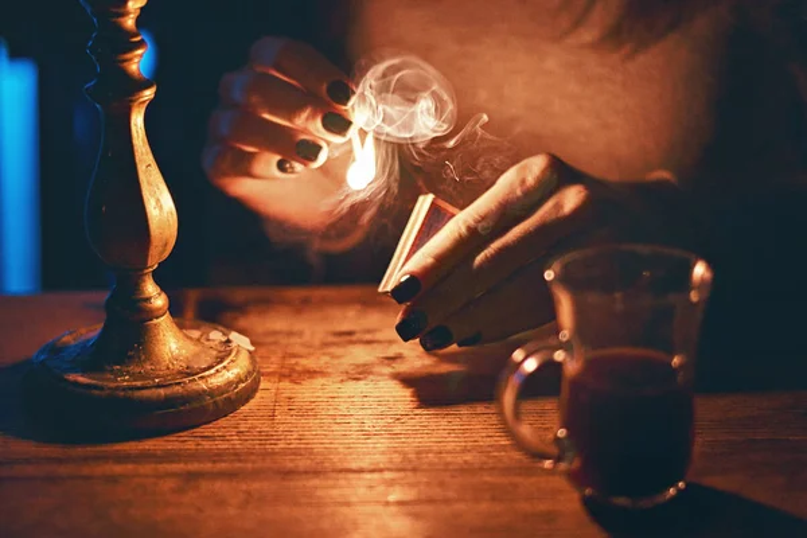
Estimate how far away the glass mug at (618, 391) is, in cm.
62.3
